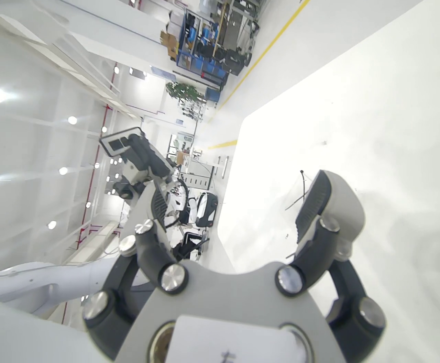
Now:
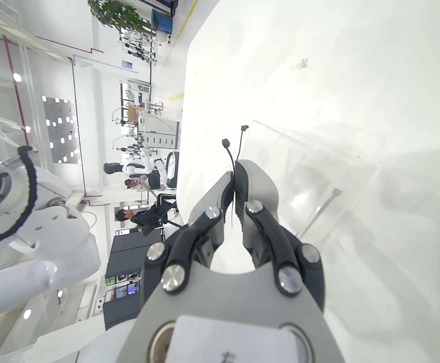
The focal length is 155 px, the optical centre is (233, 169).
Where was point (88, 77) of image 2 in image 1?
[150, 130]
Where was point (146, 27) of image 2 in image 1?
[199, 98]
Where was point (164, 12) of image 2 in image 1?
[215, 89]
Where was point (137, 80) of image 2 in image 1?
[184, 133]
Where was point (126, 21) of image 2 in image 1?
[187, 95]
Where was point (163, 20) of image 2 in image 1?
[213, 93]
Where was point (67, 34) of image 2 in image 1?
[144, 102]
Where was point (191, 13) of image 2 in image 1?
[234, 90]
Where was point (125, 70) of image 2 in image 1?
[177, 125]
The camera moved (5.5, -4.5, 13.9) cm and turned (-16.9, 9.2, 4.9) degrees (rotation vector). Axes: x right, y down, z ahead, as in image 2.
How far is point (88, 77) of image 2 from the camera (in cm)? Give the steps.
Same point in image 1: (150, 130)
Lens distortion: small
Without the rotation = (150, 130) rotated by (16.9, -9.2, -4.9) degrees = (94, 78)
Disparity in x = 94 − 88 = 6 px, too small to triangulate
Depth ≈ 471.4 cm
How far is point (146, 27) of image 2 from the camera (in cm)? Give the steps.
Same point in image 1: (199, 98)
Lens distortion: small
Without the rotation = (199, 98) rotated by (16.9, -9.2, -4.9) degrees = (151, 30)
Disparity in x = 151 − 146 = 5 px, too small to triangulate
Depth ≈ 415.7 cm
